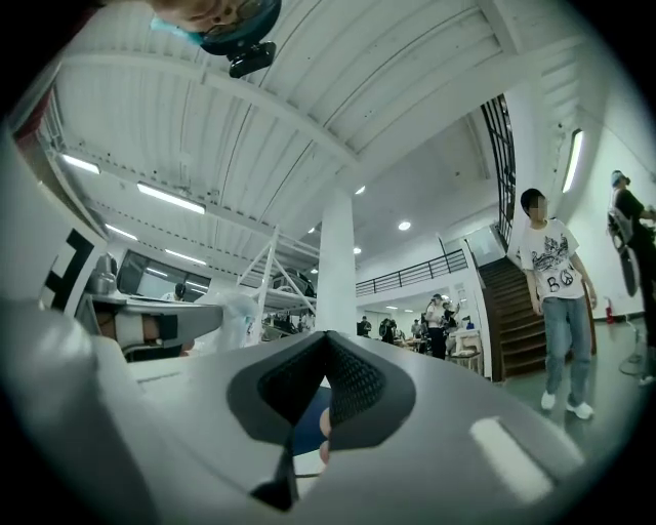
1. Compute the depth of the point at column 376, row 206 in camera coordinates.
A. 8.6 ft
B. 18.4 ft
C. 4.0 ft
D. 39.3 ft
B. 18.4 ft
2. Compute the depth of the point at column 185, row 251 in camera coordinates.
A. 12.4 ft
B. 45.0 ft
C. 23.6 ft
A. 12.4 ft
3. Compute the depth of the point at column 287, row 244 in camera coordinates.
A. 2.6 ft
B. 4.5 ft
B. 4.5 ft
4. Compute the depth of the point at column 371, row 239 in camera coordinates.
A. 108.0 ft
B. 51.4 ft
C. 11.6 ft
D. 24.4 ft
D. 24.4 ft
